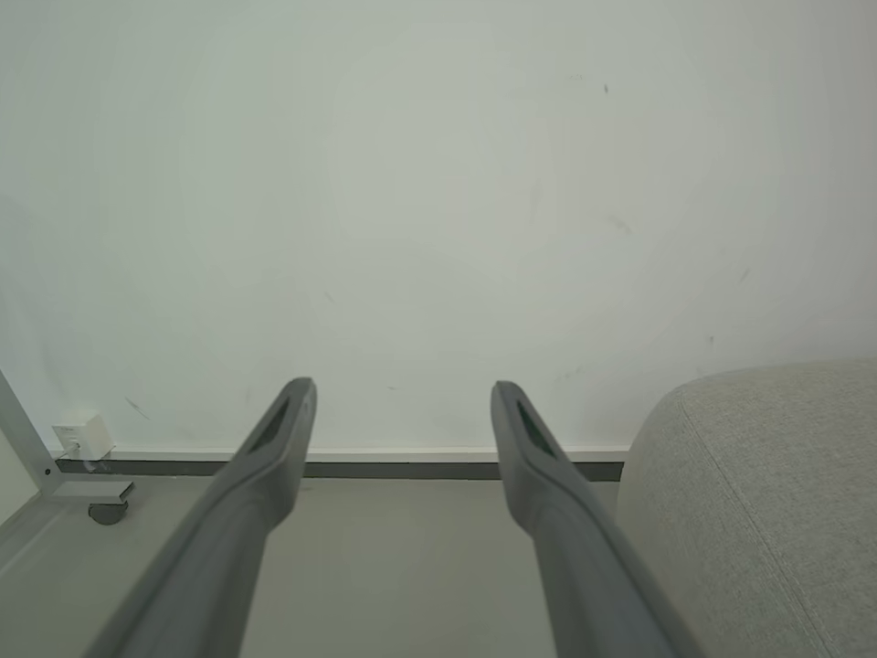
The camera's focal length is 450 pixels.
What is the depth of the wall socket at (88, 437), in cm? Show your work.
Real size ≈ 8.9 cm
Opposite edges: (64, 446), (107, 430)
Apparent size = √((107 - 64)² + (446 - 430)²) = 46 px
Distance from the camera = focal length × real size / apparent size = 450 × 8.9 / 46 = 87.1 cm
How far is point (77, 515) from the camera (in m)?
0.884
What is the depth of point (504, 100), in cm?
53.2
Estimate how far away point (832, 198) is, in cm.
51.2
